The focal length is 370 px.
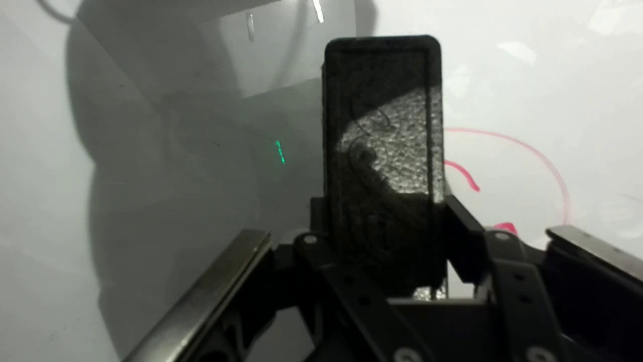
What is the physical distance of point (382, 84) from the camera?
0.511ft

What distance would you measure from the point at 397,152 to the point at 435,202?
0.03 m

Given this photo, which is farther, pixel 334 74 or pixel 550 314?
pixel 334 74

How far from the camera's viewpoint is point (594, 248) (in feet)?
0.39

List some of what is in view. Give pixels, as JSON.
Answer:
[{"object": "short red curve", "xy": [467, 175]}]

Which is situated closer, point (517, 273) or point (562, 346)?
point (562, 346)

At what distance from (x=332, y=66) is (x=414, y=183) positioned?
0.198ft

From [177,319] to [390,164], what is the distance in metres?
0.10

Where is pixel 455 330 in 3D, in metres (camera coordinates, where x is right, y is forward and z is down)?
(0.032, 0.087, 0.035)

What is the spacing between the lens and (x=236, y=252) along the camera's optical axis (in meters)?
0.11

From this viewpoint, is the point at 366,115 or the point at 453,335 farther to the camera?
the point at 366,115

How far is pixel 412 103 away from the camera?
0.514 ft

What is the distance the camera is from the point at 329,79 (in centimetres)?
15.5

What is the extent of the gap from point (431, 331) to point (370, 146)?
84 mm

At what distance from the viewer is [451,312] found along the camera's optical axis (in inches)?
3.63

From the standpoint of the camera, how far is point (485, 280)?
111 mm

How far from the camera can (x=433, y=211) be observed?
0.496ft

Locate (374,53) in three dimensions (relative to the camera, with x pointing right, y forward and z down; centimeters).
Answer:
(2.3, 15.7, -5.5)
